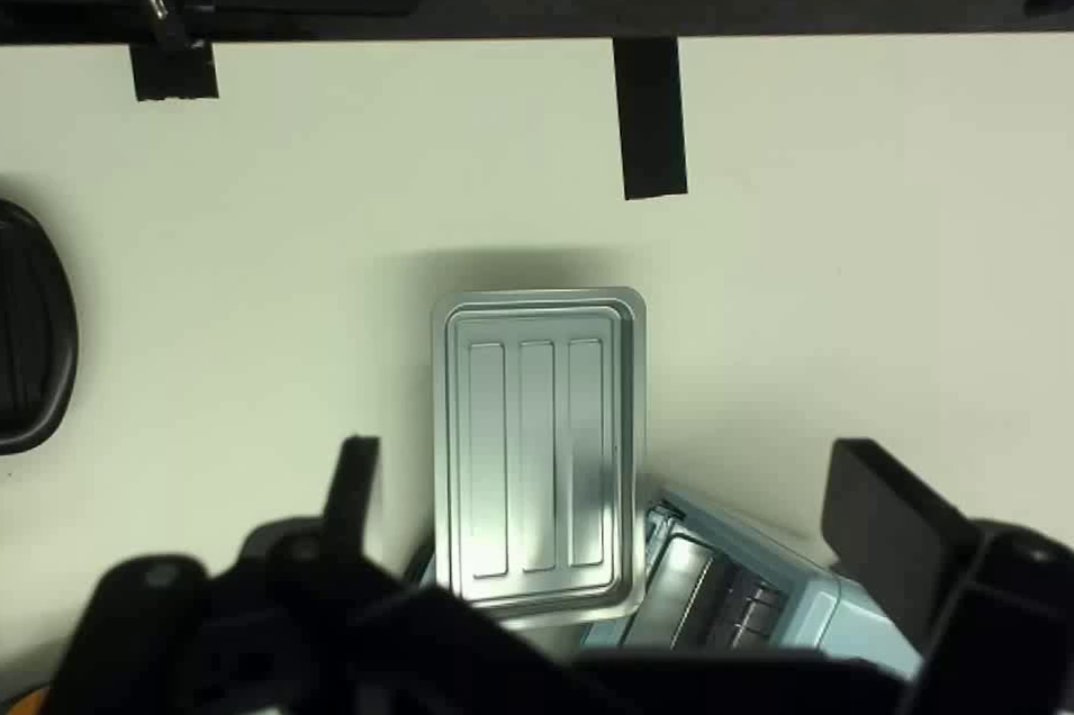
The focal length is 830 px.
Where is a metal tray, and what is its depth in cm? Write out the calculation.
Position in the image: (539, 352)
Edges: (538, 291), (542, 625)
Size in the image = √((542 - 538)² + (625 - 291)²) = 334 px
Real size ≈ 22.3 cm
Depth = focal length × real size / size in the image = 830 × 22.3 / 334 = 55.4 cm
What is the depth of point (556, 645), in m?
0.630
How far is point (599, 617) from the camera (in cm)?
56.3
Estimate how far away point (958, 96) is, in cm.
64.2
